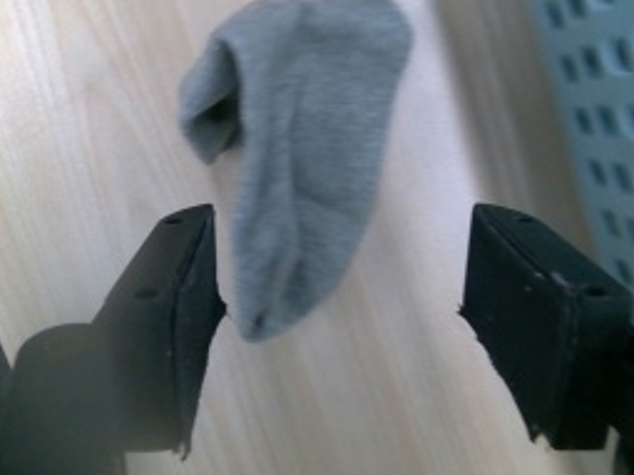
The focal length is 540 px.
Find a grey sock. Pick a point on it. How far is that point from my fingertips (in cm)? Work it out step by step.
Where the fingertips would meet: at (337, 255), depth ~ 11.2 cm
Grey sock: at (297, 160), depth ~ 17.1 cm
Forward = object depth - fingertip depth = 17.1 - 11.2 = 5.9 cm
Right of the fingertips ~ -0.8 cm
Down from the fingertips ~ -2.6 cm
Straight-line distance = sqrt(forward**2 + right**2 + down**2) = sqrt(5.9**2 + (-0.8)**2 + (-2.6)**2) = 6.5 cm
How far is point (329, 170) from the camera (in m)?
0.173
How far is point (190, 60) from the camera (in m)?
0.180
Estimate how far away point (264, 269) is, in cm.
17.3
